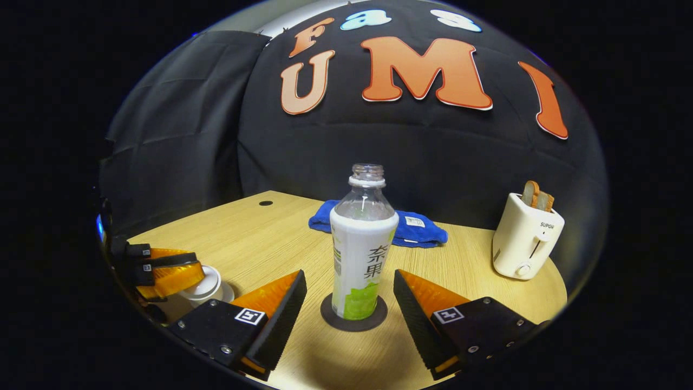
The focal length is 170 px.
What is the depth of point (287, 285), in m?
0.109
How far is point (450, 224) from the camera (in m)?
0.491
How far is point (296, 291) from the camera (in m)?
0.109
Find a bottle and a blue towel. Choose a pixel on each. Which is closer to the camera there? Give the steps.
Bottle: pixel (364, 218), depth ≈ 12.6 cm
Blue towel: pixel (417, 233), depth ≈ 40.5 cm
Comparison: 12.6 < 40.5
Closer to the camera: bottle
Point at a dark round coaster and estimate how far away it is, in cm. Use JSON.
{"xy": [342, 324], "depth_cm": 17.3}
